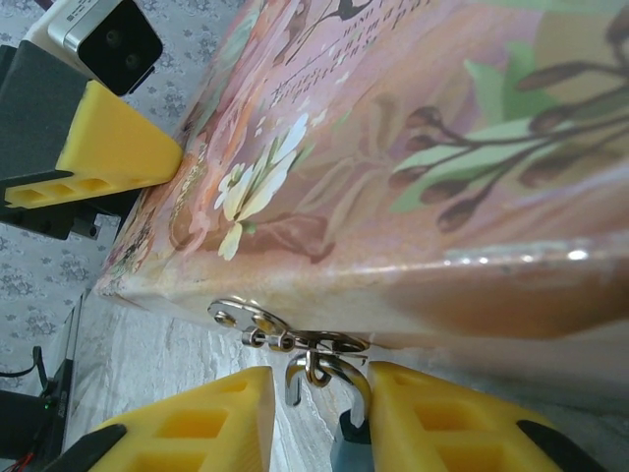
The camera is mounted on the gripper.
[request] Which is nearer in depth, the spot at pixel (88, 44) or the spot at pixel (301, 331)?
[reply] The spot at pixel (301, 331).
[request] How far does the camera sit from the padlock at (346, 434) (m)?
[reply] 0.085 metres.
[request] Need depth of the little metal hasp at (245, 319) from the camera. Use m.
[reply] 0.079 metres.
[request] What's the camera depth reading for the spot at pixel (294, 147) (m)?
[reply] 0.072 metres.
[request] Distance of the spot at pixel (277, 413) from the lens (m)?
[reply] 0.168 metres.
[request] Which is further off, the spot at pixel (340, 135) or the spot at pixel (606, 269)?
[reply] The spot at pixel (340, 135).
[request] Quick one: depth of the spot at pixel (226, 432) (m)?
[reply] 0.062 metres.
